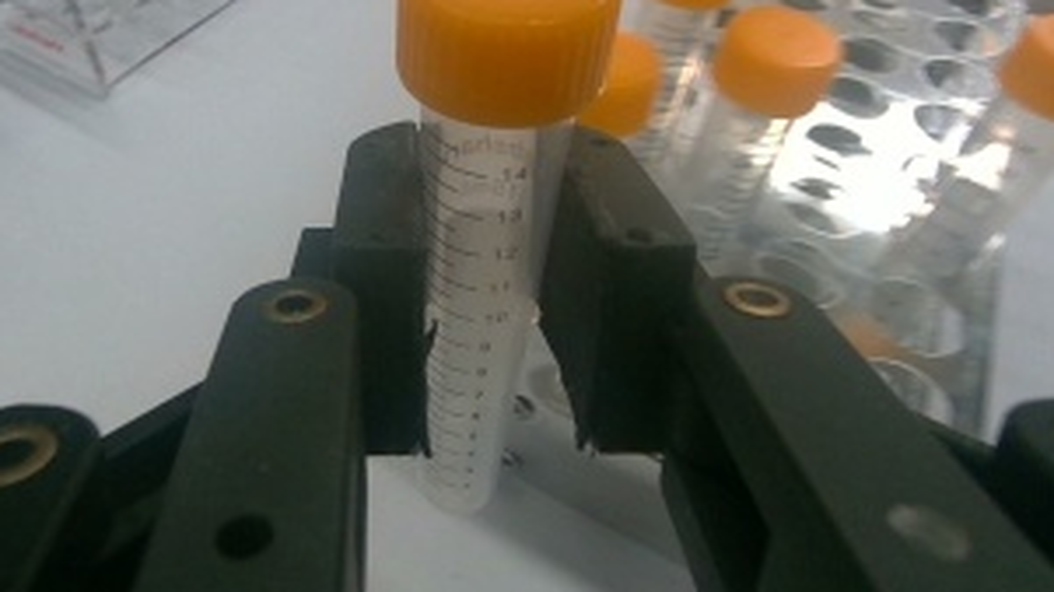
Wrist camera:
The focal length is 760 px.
true width of the matt orange cap at x=775, y=64: 0.8 in.
